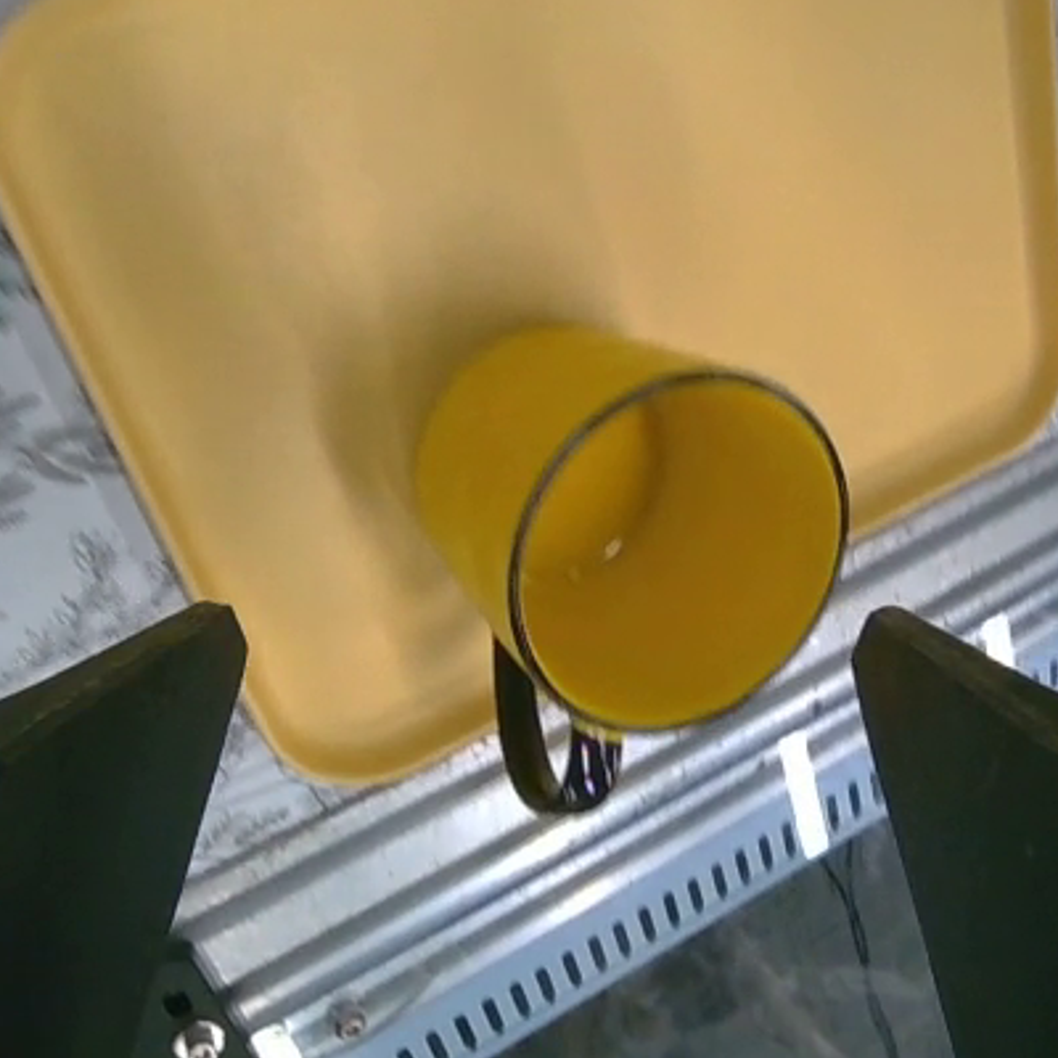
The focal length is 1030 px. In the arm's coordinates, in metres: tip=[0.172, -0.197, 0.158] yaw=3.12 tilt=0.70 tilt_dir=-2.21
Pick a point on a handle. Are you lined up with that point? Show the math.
Handle: at (596, 755)
Going straight down, the gripper lands at: (313, 403)
Offset right in the image: about 0.045 m
Offset up in the image: about -0.076 m
Image right, in the arm's axes = (cos(yaw), sin(yaw)) = (cos(3.12), sin(3.12)) = (-1.000, 0.022)
Image up, in the arm's axes = (-sin(yaw), cos(yaw)) = (-0.022, -1.000)
Move = offset right * image right + offset up * image up = 0.045 * (-1.000, 0.022) + (-0.076) * (-0.022, -1.000) = (-0.043, 0.077) m
New position = tip + move = (0.172, -0.197) + (-0.043, 0.077) = (0.129, -0.120) m
Distance to move = sqrt((-0.043)^2 + 0.077^2) = 0.088 m
Lined up (within 0.02 m)? 0.088 >= 0.02, so no
